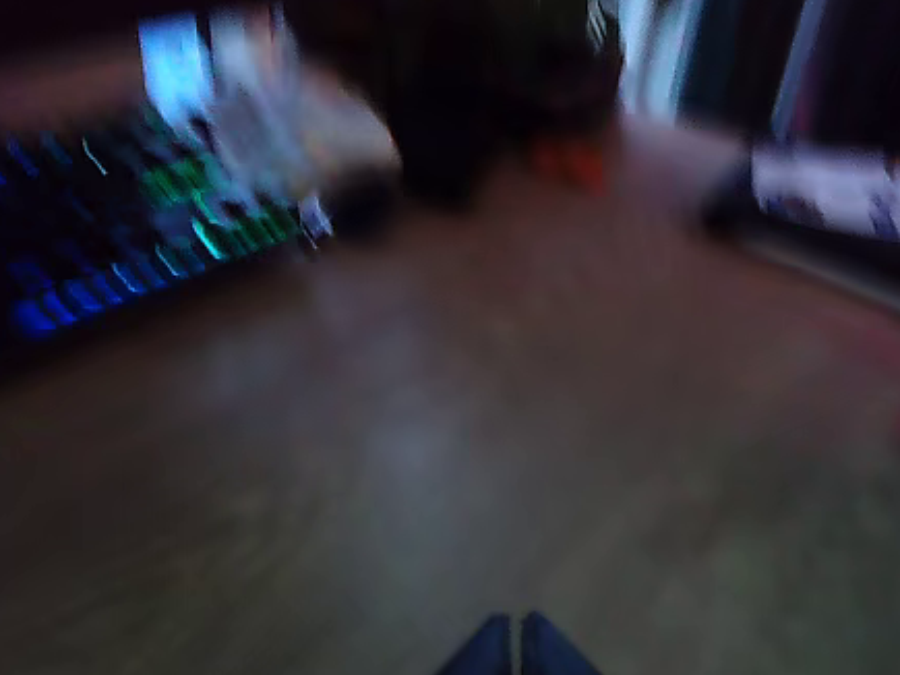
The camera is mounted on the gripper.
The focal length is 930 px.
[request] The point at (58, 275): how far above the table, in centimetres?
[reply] 3.7 cm
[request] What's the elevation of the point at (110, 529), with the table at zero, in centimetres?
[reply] 0.0 cm
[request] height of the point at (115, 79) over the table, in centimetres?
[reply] 3.7 cm
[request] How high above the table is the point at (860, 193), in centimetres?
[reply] 2.2 cm
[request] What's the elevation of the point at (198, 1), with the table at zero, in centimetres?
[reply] 12.0 cm
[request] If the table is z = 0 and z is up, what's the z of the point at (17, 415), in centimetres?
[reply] 0.0 cm
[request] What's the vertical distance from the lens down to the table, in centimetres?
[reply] 26.3 cm
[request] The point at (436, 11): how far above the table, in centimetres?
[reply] 8.5 cm
